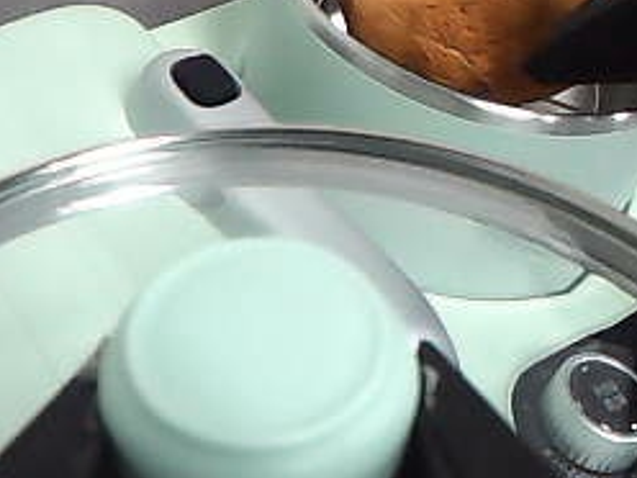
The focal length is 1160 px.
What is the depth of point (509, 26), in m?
0.382
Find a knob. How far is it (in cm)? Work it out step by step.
Location: (597, 409)
Edge pixels: (567, 459), (629, 367)
Apparent size = √((629 - 567)² + (459 - 367)²) = 111 px
Actual size ≈ 3.4 cm
Depth = focal length × actual size / apparent size = 1160 × 3.4 / 111 = 35.5 cm
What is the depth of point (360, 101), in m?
0.351
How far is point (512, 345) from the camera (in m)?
0.378
